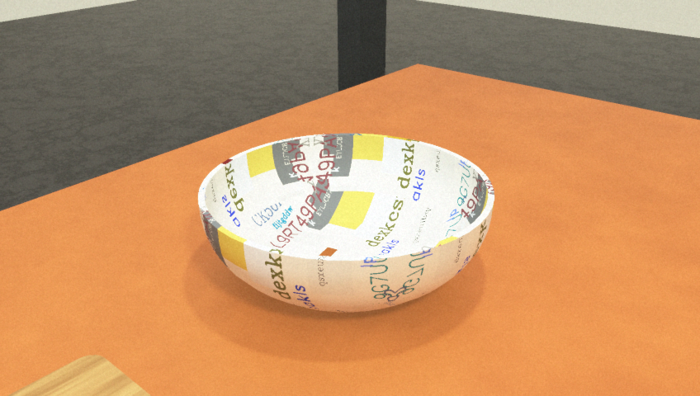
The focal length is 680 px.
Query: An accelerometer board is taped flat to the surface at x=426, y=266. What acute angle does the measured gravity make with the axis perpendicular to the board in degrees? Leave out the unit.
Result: 83
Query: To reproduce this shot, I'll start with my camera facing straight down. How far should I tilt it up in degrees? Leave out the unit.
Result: 64
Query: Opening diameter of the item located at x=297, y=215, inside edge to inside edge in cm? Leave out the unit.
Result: 17.3
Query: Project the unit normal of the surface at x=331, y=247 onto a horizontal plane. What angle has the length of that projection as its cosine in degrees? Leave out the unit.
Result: 90
